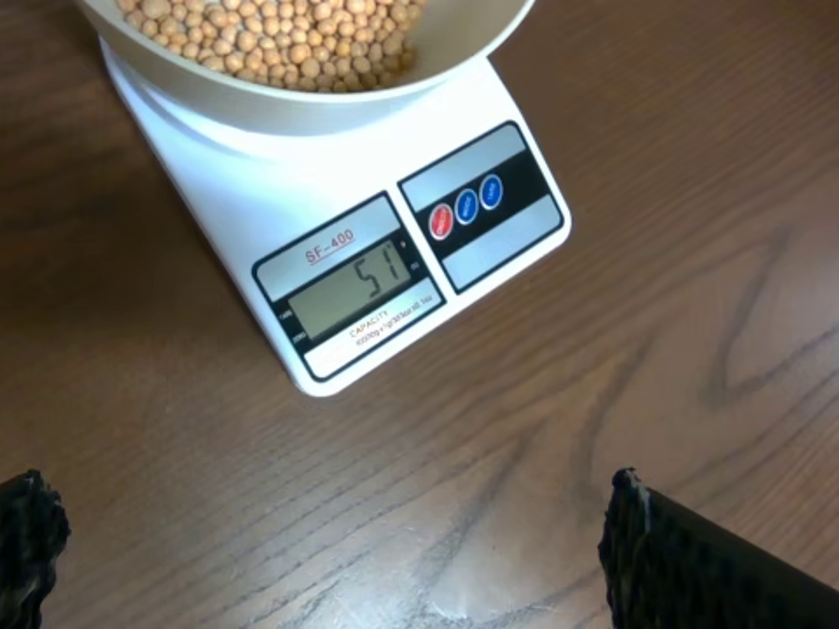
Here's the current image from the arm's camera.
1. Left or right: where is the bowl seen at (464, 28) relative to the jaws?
right
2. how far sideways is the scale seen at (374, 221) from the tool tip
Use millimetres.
right: 16mm
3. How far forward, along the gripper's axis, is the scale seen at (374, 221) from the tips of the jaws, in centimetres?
16.1cm
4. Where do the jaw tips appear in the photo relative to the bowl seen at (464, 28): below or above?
below
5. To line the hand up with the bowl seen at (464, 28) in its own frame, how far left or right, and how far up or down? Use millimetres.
right: 43mm, up: 75mm
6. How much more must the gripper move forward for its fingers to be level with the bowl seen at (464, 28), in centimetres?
13.9cm
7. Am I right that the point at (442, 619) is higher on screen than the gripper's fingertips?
no
